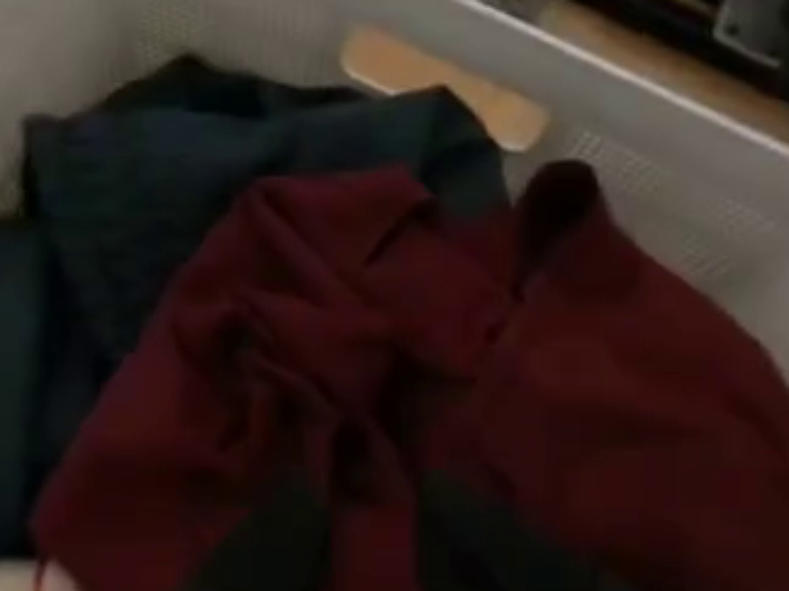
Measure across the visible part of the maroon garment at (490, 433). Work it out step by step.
True size ≈ 19.3 cm
Edge pixels: (42, 497), (787, 391)
Apparent size = sqrt((787 - 42)^2 + (497 - 391)^2) = 753 px
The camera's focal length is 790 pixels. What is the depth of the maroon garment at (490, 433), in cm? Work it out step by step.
Distance from the camera = focal length * true size / apparent size = 790 * 19.3 / 753 = 20.2 cm
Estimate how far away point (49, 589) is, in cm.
19.4
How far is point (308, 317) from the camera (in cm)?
20.7
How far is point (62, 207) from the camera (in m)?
0.23
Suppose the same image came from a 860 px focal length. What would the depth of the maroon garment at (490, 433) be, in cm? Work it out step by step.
Distance from the camera = focal length * true size / apparent size = 860 * 19.3 / 753 = 22.0 cm
